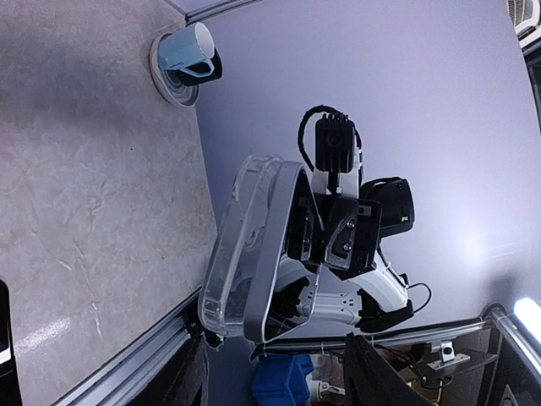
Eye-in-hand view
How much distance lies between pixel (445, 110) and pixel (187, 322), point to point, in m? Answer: Straight line: 0.773 meters.
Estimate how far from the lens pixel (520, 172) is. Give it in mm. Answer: The camera is 607 millimeters from pixel (520, 172).
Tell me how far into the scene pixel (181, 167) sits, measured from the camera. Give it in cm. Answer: It's about 62.6 centimeters away.
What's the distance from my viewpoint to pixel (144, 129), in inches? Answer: About 20.2 inches from the camera.
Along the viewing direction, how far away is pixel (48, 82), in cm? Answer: Estimated at 30.2 centimeters.
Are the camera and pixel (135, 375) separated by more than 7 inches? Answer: Yes.
